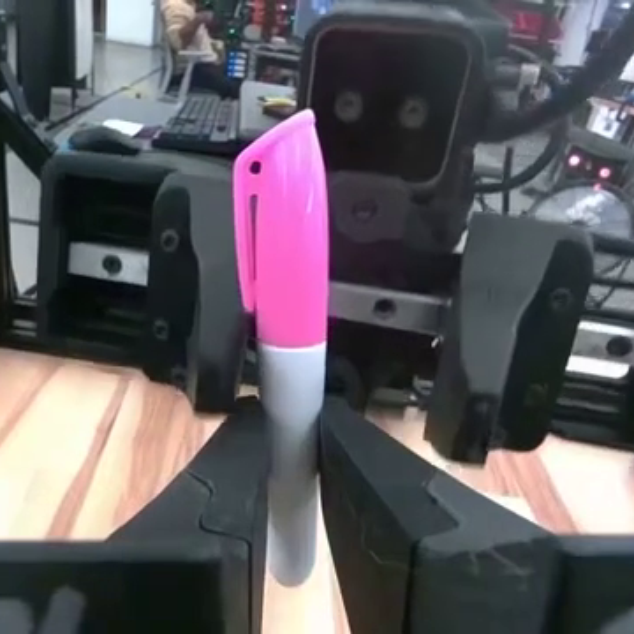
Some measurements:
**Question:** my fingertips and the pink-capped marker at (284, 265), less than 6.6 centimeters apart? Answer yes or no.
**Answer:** Yes

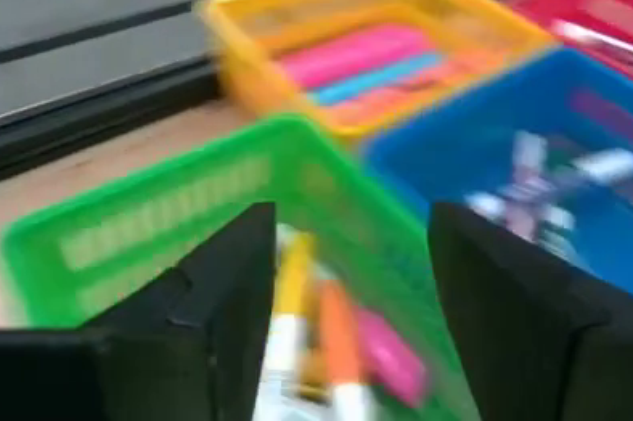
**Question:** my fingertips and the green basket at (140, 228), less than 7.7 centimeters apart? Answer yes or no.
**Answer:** No

